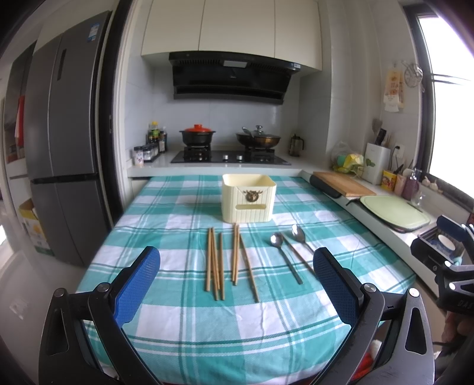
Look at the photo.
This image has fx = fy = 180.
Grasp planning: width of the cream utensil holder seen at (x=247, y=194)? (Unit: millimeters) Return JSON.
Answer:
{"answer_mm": 162}
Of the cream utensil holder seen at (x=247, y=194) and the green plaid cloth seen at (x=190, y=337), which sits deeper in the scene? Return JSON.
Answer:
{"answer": "cream utensil holder"}
